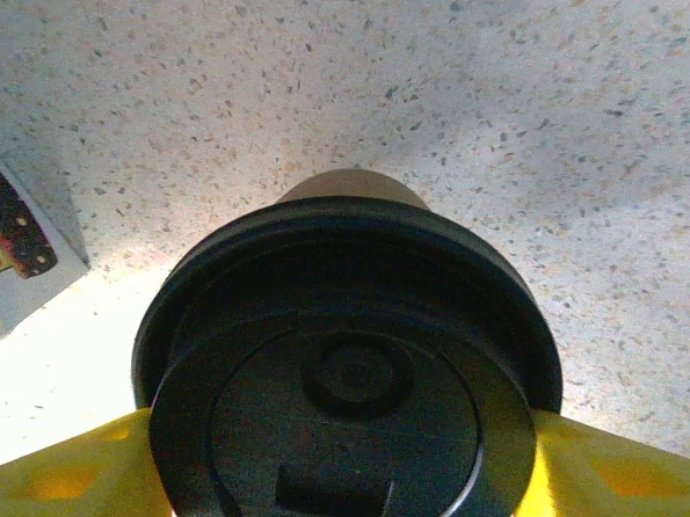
**Question:** Depth reading at point (57, 410)? [mm]
**Answer:** 235 millimeters from the camera.

**Question:** So is point (233, 285) further from the camera than 140 millimeters, would you say? Answer yes or no.
**Answer:** No

**Question:** Compute the depth of the lidded coffee cup at (353, 369) in camera coordinates. [mm]
**Answer:** Close to 80 millimeters.

**Question:** For this image, determine the depth of point (135, 376). [mm]
**Answer:** The depth is 92 millimeters.

**Question:** What's the distance to point (496, 358) from the camera position? [mm]
**Answer:** 76 millimeters, roughly.

**Question:** Estimate the camera's range to point (617, 344). [mm]
**Answer:** Roughly 211 millimeters.

**Question:** Quick sanity check: point (474, 414) more than 200 millimeters out from the camera? Answer yes or no.
**Answer:** No

